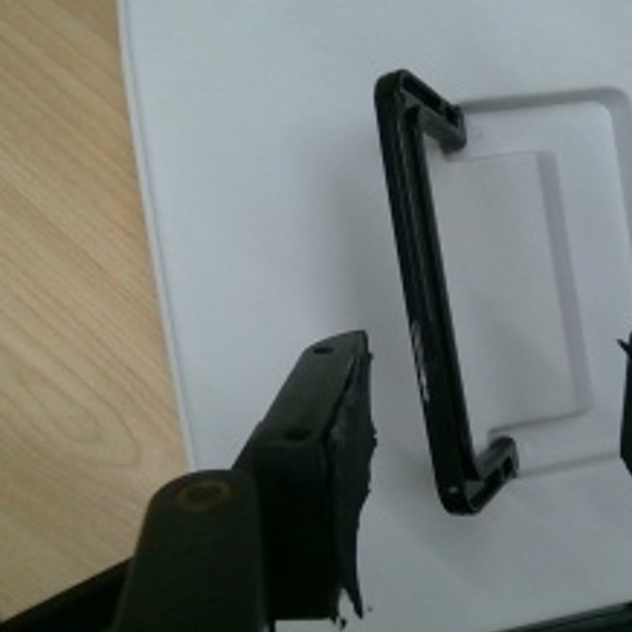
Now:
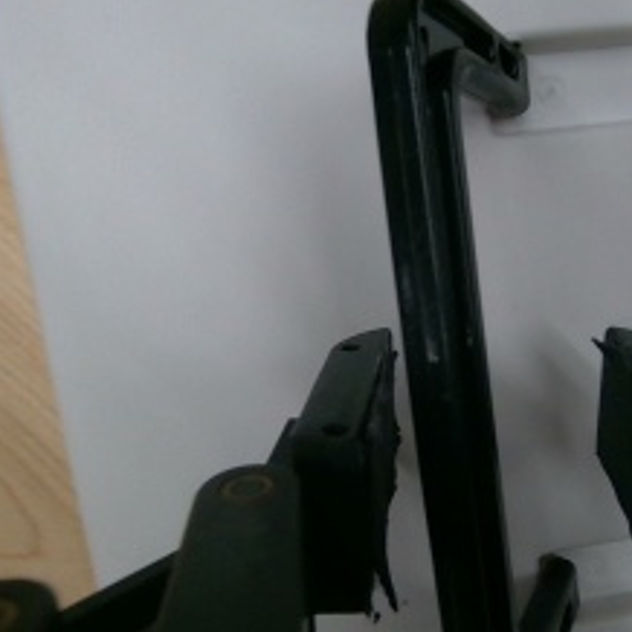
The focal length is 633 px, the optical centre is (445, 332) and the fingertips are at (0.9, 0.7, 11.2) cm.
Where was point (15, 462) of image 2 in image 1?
[125, 396]
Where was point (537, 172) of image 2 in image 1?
[475, 186]
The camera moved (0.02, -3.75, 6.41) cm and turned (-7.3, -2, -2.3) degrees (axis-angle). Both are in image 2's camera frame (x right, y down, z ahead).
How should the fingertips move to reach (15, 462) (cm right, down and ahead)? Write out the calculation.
Match in image 1: (125, 396)
Lens distortion: small
With the camera's turn undone = (125, 396) rotated by (7.3, 2, 2.3) degrees = (153, 303)
Shift in y = 303 - 462 = -159 px
Pixels from centre = 303 - 332 = -29 px
Depth = (focal length × move down - pixels from centre × move ahead) / shift = (633 × (-3.75) - (-29) × 6.41) / (-159) = (-2373.75 - (-185.89)) / (-159) = -2187.86 / (-159) = 13.8 cm
Right of the camera = (x - centre x) × depth / focal length = (15 - 445) × 13.8 / 633 = -9.4 cm
Down from the camera = (y - centre y) × depth / focal length = (462 - 332) × 13.8 / 633 = 2.8 cm
Offset = (right, down, depth) - fingertips = (-9.4, 2.8, 13.8) - (0.9, 0.7, 11.2) = (-10.3, 2.1, 2.6) cm
Between the fingers? no
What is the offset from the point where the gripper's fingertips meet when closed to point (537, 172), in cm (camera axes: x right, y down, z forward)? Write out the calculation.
Match in image 1: (475, 186)
Lens distortion: small
With the camera's turn undone = (475, 186) rotated by (7.3, 2, 2.3) degrees = (507, 99)
Shift in y = 99 - 172 = -73 px
Pixels from centre = 99 - 332 = -233 px
Depth = (focal length × move down - pixels from centre × move ahead) / shift = (633 × (-3.75) - (-233) × 6.41) / (-73) = (-2373.75 - (-1493.53)) / (-73) = -880.22 / (-73) = 12.1 cm
Right of the camera = (x - centre x) × depth / focal length = (537 - 445) × 12.1 / 633 = 1.8 cm
Down from the camera = (y - centre y) × depth / focal length = (172 - 332) × 12.1 / 633 = -3.1 cm
Offset = (right, down, depth) - fingertips = (1.8, -3.1, 12.1) - (0.9, 0.7, 11.2) = (0.9, -3.8, 0.9) cm
Between the fingers? no
